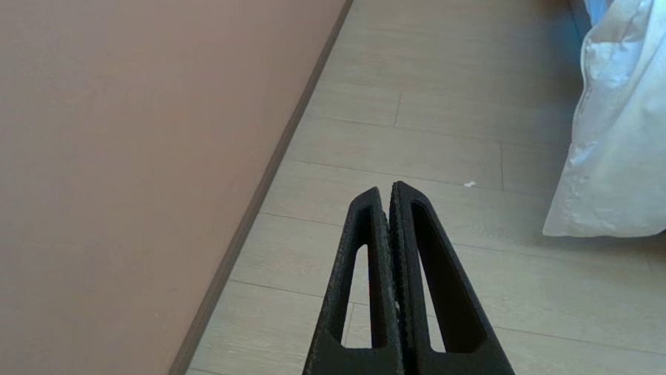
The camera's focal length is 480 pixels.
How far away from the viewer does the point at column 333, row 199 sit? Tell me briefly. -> Looks like 3.8 ft.
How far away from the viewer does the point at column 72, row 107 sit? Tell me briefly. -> I'd estimate 1.6 ft.
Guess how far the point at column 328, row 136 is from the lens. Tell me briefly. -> I'd estimate 4.4 ft.
